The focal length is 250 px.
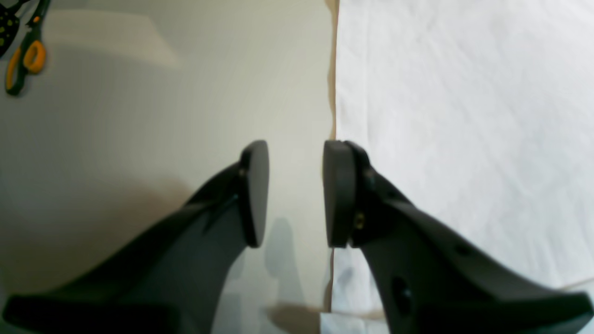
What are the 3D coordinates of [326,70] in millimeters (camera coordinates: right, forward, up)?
(25, 251, 99)

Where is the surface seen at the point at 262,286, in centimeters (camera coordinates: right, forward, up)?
(-3.3, 21.3, -9.9)

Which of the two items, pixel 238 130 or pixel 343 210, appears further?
pixel 238 130

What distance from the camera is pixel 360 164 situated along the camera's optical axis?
0.309ft

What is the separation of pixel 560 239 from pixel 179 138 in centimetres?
33.9

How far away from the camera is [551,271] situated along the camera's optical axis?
0.172 metres

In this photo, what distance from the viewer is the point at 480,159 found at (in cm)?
19.8

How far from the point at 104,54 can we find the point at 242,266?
0.339 m

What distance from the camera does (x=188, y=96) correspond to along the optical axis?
28.3 centimetres

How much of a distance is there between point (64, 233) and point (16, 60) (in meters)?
0.286

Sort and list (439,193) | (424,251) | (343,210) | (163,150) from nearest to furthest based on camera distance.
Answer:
(424,251) < (343,210) < (439,193) < (163,150)

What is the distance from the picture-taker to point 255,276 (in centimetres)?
21.6

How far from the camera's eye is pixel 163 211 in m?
0.251

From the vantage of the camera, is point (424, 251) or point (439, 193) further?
point (439, 193)

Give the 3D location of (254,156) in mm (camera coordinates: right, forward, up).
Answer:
(-19, 100, 5)

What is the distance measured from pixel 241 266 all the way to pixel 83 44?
0.384 m

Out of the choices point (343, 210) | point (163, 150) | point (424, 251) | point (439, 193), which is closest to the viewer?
point (424, 251)

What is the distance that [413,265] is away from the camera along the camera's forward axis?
67 mm

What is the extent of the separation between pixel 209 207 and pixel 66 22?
0.496 metres

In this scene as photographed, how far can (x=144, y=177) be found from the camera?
0.879 ft

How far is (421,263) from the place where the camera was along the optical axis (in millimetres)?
63

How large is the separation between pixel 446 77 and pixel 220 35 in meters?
0.248
